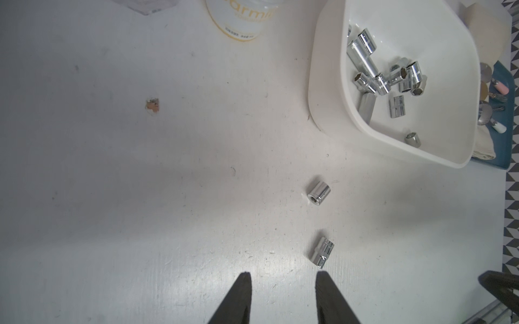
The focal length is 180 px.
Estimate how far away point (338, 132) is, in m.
0.188
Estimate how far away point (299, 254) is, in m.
0.206
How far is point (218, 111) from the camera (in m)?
0.168
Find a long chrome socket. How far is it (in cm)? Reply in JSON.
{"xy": [357, 52], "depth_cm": 23.1}
